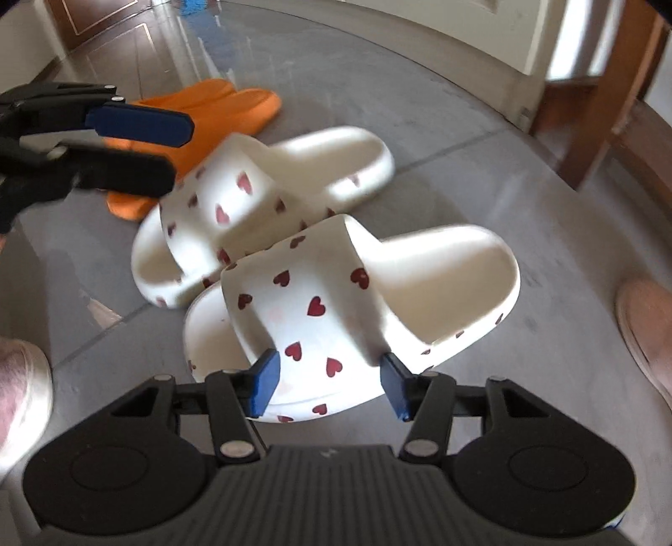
Please compute the straight-line distance between pixel (267, 17) and pixel (175, 329).
A. 92.4 centimeters
B. 161.8 centimeters
C. 52.7 centimeters
D. 30.1 centimeters
A
What's the camera's distance to pixel (123, 217)?
A. 29.1 centimeters
B. 49.8 centimeters
A
I want to know how far pixel (478, 224) is from the camera.
A. 5.6 centimeters
B. 12.1 centimeters
C. 26.1 centimeters
C
Say the depth of pixel (491, 167).
A. 29.4 centimeters
B. 14.9 centimeters
A
So how far away from us is pixel (175, 329) in this picture?
A. 49.7 centimeters
B. 23.9 centimeters
B
